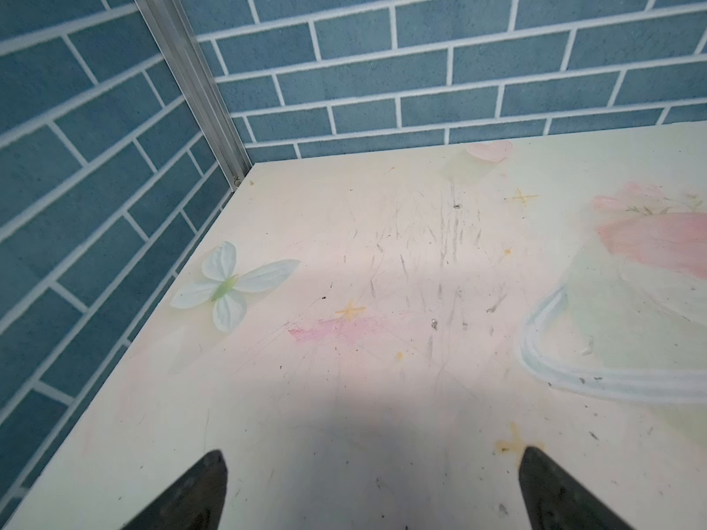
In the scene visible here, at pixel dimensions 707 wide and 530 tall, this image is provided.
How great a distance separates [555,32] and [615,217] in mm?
207

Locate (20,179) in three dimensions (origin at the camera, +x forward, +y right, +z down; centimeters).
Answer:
(24.9, -25.4, -6.1)

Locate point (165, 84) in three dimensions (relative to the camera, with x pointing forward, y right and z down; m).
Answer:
(0.385, -0.221, -0.199)

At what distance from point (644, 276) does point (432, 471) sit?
201mm

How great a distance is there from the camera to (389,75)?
0.383 m

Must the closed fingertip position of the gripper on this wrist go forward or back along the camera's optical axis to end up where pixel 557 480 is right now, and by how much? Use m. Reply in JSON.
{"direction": "back", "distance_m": 0.021}

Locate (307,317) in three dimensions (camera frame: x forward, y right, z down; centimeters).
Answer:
(24.0, -3.7, 4.1)

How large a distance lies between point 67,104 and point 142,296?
17.2 centimetres

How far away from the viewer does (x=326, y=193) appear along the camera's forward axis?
0.360 meters

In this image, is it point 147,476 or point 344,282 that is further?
point 344,282

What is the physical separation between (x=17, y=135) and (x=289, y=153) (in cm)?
28.4

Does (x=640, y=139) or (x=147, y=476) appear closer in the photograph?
(x=147, y=476)

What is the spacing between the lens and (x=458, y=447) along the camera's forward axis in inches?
6.09

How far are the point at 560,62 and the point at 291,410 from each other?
43.3 cm

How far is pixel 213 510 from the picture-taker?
0.270 feet

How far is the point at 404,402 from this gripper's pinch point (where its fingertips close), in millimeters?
95

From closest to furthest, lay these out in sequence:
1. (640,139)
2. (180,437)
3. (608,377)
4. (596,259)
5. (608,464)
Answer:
(608,464)
(608,377)
(180,437)
(596,259)
(640,139)

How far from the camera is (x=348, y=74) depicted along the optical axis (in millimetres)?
392

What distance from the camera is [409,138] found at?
42.8 centimetres

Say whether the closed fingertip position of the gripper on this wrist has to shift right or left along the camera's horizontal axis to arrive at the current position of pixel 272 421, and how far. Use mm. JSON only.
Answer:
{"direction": "left", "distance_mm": 56}

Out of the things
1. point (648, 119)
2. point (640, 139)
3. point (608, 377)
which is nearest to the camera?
point (608, 377)

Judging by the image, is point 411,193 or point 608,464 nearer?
point 608,464

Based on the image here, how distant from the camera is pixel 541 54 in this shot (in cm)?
34.0

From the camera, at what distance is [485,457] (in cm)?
14.9

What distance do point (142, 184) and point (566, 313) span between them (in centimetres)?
42.2

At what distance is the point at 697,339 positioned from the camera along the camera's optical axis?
0.550ft

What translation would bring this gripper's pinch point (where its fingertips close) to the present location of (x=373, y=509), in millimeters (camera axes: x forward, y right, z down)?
(54, 6, 59)
